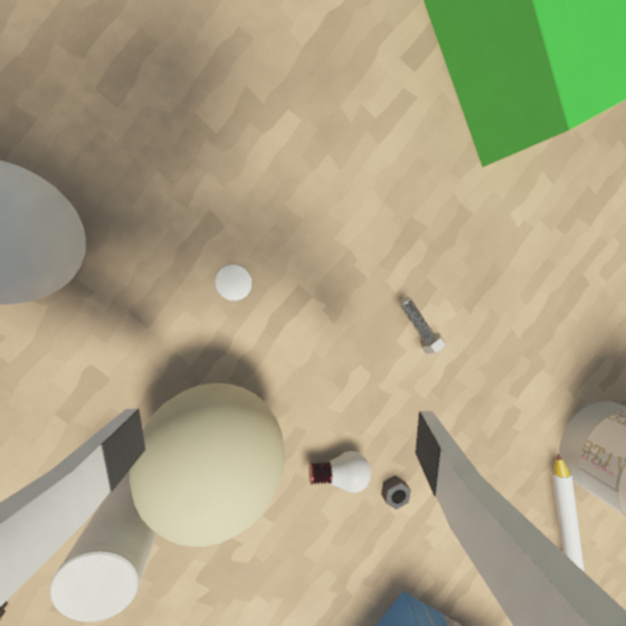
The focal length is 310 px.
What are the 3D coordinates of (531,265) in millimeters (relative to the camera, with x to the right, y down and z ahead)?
(141, -31, 201)

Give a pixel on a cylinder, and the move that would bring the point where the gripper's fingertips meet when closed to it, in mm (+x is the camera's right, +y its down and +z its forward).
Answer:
(104, 560), offset (-66, 51, 6)

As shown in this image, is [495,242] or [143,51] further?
[495,242]

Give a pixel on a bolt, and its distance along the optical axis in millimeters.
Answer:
(421, 328), 182 millimeters

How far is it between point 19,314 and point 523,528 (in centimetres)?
20.9

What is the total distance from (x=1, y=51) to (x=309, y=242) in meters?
0.16

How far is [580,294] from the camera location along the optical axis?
211 mm

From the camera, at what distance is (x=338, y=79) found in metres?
0.16

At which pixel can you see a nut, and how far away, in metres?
[399,495], 0.203 metres

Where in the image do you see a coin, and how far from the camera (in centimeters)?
[233, 282], 16.5 centimeters

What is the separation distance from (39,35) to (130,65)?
0.120ft

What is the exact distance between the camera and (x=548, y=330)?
21.0cm

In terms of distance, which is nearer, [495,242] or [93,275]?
[93,275]

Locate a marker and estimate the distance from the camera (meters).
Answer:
[567, 511], 0.225 meters

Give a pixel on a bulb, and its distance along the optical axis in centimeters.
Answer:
[342, 472], 17.7 centimeters

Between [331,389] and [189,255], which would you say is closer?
[189,255]

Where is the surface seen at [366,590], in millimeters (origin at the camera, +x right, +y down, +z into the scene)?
(36, 191, 214)

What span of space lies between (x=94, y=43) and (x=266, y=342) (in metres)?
0.16

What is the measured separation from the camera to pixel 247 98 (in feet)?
0.51

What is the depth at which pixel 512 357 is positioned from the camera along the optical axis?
208 mm

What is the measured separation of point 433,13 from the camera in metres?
0.16

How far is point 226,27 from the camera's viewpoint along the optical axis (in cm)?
14.9

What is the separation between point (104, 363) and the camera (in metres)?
0.16
